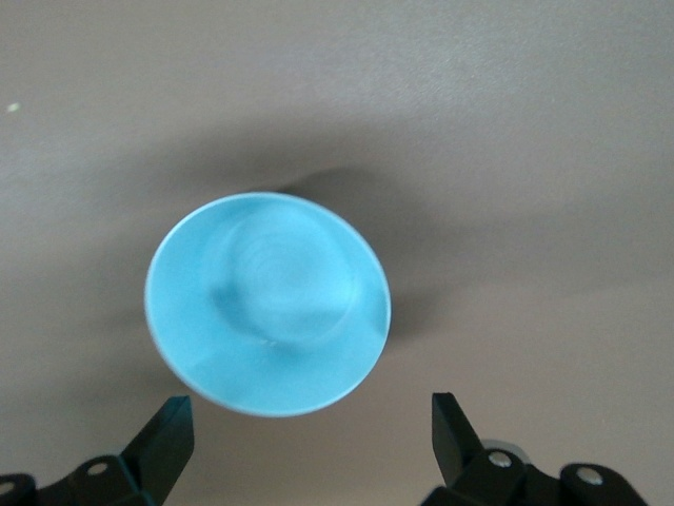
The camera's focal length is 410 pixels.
Ignoring sideways offset, the light blue bowl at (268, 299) is ahead of the fingertips along the tool axis by 3.5 inches.
Measured against the claw, the light blue bowl lies left.
For the arm to point straight at the light blue bowl, its up/down shift in the gripper's own frame is 0.9 inches up.
